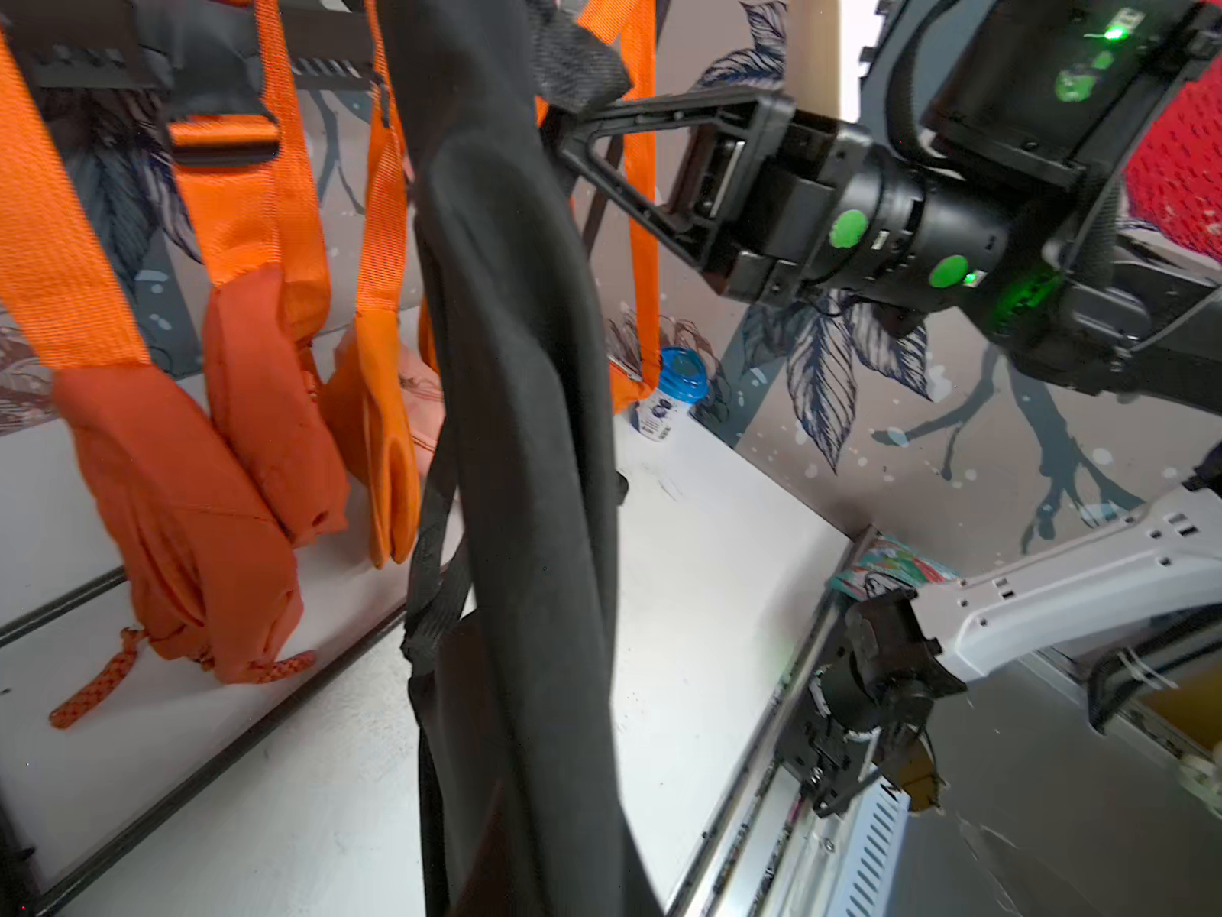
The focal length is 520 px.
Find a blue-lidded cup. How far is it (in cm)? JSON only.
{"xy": [683, 387], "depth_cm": 68.6}
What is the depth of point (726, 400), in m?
0.835
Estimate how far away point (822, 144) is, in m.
0.188
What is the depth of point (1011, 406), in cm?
58.1
